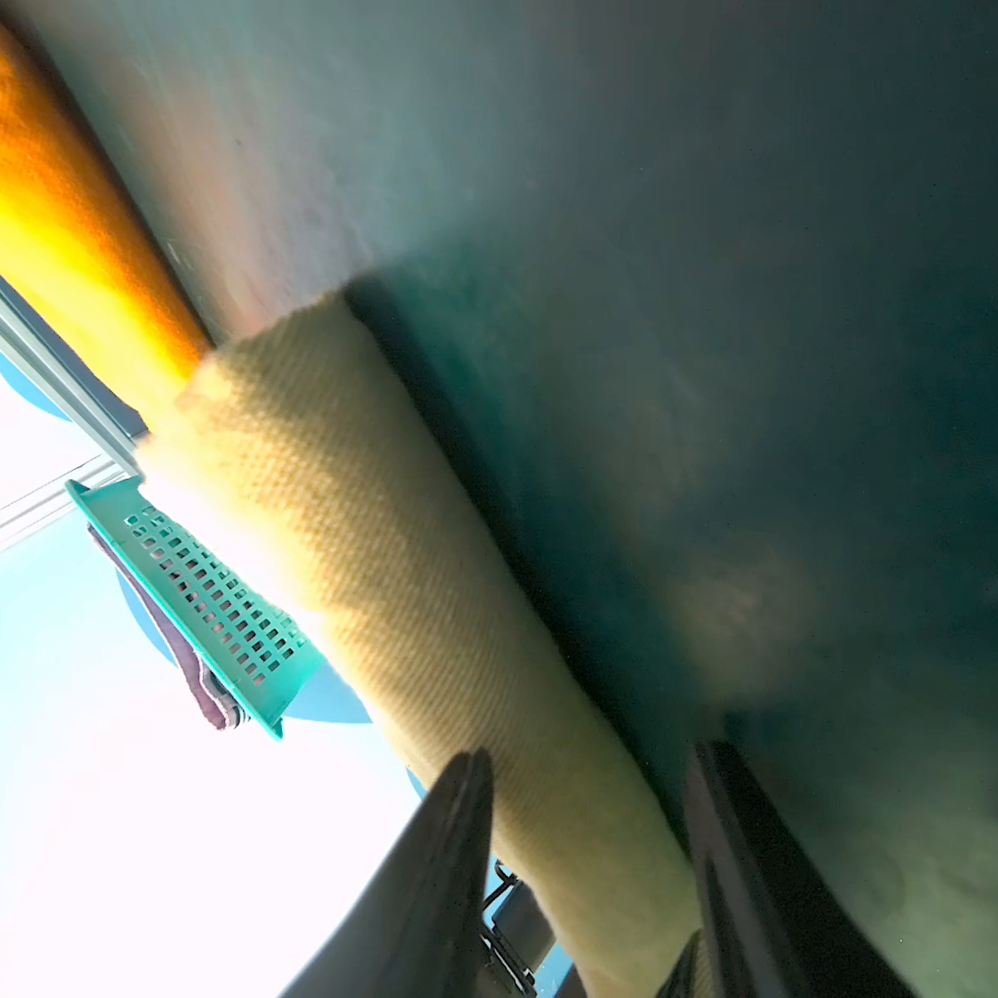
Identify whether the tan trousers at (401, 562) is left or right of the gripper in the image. left
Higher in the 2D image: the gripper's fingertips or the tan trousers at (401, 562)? the tan trousers at (401, 562)
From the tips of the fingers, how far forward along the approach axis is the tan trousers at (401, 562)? 0.8 inches
